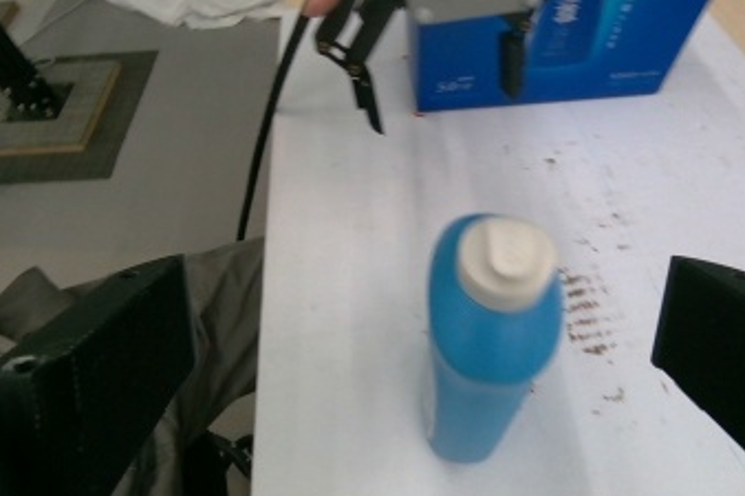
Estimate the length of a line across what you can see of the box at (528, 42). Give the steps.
Actual size: about 24.8 cm
Edge pixels: (411, 52), (691, 30)
Size in pixels = sqrt((691 - 411)^2 + (52 - 30)^2) = 281 px
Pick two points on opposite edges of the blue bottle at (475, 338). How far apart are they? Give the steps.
Actual size: about 4.6 cm
Edge pixels: (431, 336), (557, 343)
Size in pixels = sqrt((557 - 431)^2 + (343 - 336)^2) = 126 px
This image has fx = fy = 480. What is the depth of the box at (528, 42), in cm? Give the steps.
Distance = focal length * actual size / size in pixels = 480 * 24.8 / 281 = 42.4 cm
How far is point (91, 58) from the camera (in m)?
1.690
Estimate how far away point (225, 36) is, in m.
1.722
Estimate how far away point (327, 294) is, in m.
0.374
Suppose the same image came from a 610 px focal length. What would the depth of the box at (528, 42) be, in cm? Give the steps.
Distance = focal length * actual size / size in pixels = 610 * 24.8 / 281 = 53.8 cm
